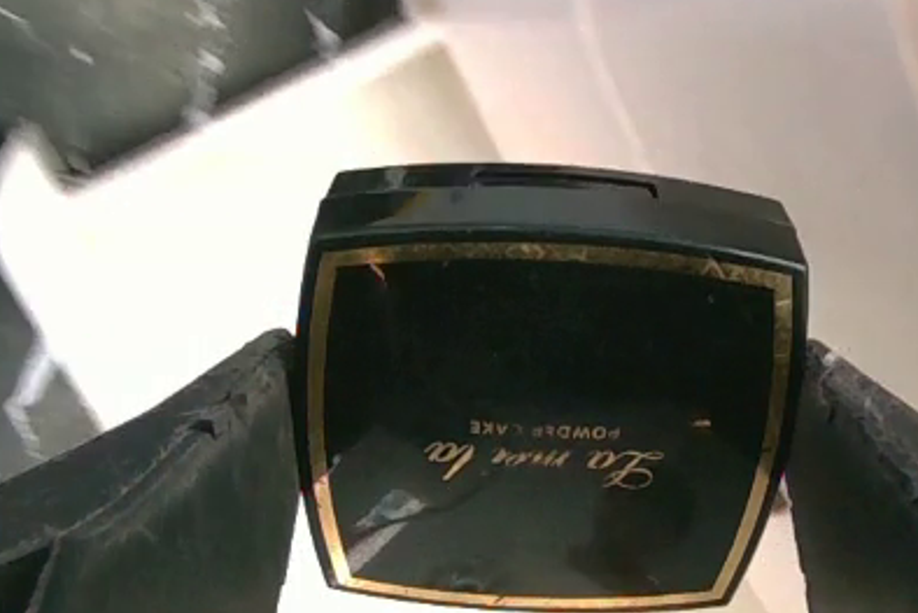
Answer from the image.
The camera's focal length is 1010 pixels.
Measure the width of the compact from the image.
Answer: about 6.5 cm
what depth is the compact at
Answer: about 12.6 cm
